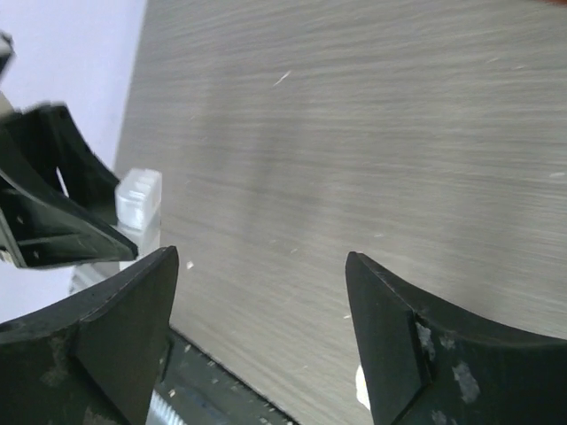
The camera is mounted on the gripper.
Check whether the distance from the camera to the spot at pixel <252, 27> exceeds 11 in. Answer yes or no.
yes

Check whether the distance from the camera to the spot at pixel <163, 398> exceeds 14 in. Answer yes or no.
yes

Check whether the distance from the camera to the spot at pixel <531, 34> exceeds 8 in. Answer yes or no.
yes

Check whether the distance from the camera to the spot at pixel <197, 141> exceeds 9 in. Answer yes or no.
yes

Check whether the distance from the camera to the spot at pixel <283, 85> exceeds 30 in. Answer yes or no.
no

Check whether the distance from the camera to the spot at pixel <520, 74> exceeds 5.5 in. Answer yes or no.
yes

